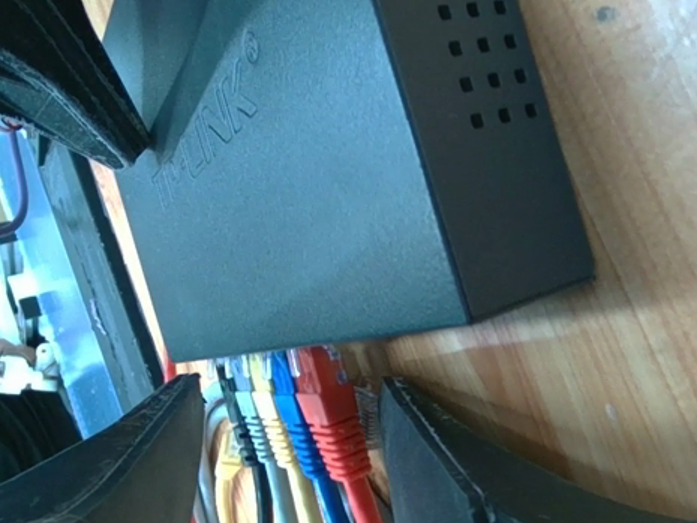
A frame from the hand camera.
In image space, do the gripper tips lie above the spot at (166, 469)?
yes
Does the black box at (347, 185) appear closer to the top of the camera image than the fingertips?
yes
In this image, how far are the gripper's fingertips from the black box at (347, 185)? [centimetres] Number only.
6.4
